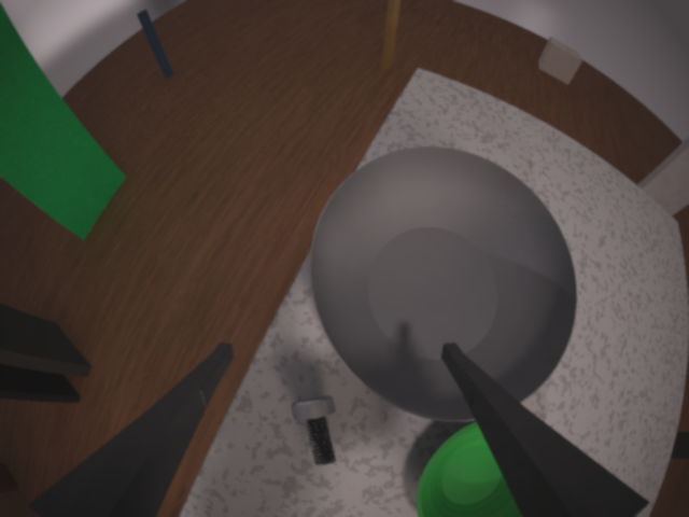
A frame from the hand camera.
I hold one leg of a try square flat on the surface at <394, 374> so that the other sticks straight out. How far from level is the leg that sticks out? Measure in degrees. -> around 49 deg
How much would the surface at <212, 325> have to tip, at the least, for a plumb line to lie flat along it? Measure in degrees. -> around 90 deg
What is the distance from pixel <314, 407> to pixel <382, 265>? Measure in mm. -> around 121 mm
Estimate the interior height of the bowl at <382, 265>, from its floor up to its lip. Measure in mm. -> around 60 mm
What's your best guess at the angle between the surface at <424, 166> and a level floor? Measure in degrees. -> around 76 deg
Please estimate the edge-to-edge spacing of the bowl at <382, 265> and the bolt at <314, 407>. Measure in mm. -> around 31 mm
